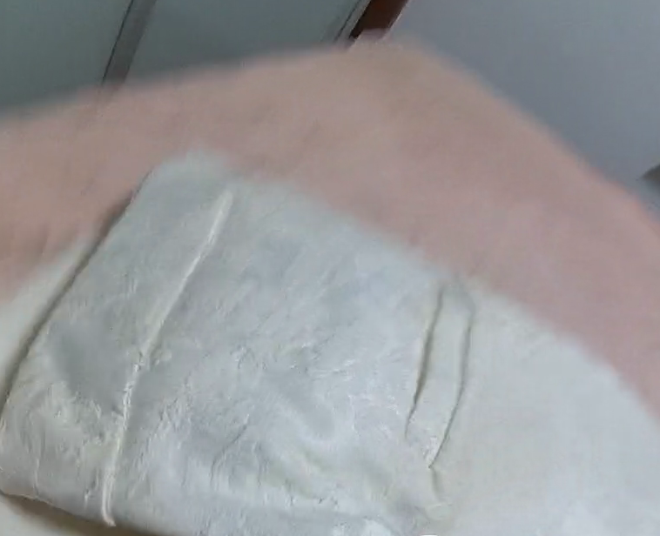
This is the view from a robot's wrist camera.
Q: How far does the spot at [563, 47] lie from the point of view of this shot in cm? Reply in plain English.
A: Roughly 140 centimetres from the viewpoint.
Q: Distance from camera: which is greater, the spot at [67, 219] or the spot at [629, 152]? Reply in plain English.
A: The more distant is the spot at [629, 152].
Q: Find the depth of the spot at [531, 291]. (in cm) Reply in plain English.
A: 38 centimetres or so.
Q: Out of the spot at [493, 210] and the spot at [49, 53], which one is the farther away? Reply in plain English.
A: The spot at [49, 53] is more distant.
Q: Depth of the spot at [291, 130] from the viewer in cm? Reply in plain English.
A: Somewhere near 36 centimetres.
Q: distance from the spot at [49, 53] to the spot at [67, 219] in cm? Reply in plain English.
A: ~62 centimetres
